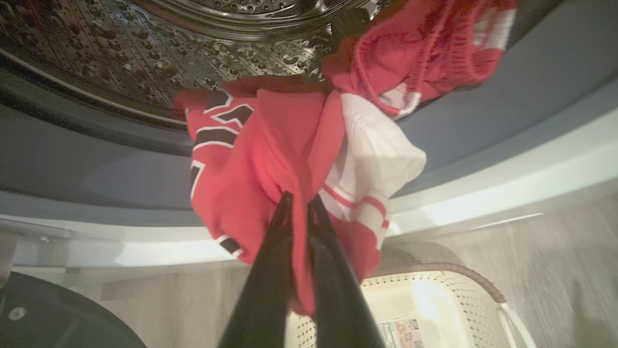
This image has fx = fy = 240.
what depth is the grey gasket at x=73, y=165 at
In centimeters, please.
Approx. 17.5 cm
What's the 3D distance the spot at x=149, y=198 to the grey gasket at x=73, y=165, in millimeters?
Approx. 60 mm
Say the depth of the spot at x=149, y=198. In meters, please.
Approx. 0.193 m
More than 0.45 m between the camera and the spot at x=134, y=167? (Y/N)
N
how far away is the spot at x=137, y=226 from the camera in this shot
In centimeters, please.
Approx. 20.5 cm
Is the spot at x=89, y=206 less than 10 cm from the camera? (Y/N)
N
